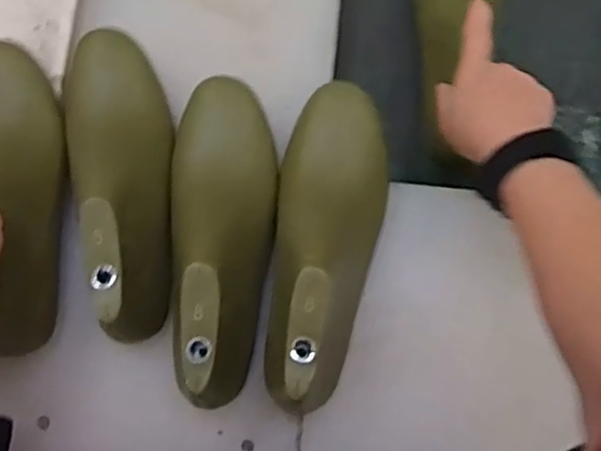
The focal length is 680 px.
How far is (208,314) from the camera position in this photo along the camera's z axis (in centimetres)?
44.7

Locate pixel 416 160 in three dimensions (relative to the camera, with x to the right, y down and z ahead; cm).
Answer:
(10.0, -5.6, 59.6)

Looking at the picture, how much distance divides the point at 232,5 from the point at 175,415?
1.164 ft

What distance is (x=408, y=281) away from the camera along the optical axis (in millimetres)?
543

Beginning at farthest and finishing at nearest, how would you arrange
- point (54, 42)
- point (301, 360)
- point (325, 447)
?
point (54, 42)
point (325, 447)
point (301, 360)

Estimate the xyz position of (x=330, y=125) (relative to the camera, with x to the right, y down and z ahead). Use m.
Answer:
(0.022, -0.075, 0.516)

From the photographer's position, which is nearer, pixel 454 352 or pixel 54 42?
pixel 454 352

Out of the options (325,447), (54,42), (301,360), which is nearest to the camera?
(301,360)

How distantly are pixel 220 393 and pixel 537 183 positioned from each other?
0.245 m

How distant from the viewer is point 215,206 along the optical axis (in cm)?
48.5

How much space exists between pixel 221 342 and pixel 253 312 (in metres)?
0.057

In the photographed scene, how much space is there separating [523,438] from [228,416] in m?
0.210

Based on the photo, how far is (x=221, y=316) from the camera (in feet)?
1.479

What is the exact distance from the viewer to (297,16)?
60.3 centimetres

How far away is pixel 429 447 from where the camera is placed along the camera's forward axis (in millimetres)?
496

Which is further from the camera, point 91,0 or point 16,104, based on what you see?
point 91,0

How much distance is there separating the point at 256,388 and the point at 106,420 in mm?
116

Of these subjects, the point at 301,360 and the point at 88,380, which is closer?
the point at 301,360

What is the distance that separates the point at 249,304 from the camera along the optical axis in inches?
19.56

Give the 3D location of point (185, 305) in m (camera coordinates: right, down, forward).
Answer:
(-0.076, 0.053, 0.447)

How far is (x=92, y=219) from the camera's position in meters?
0.454

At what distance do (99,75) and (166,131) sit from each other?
2.65 inches

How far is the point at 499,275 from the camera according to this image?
0.527m
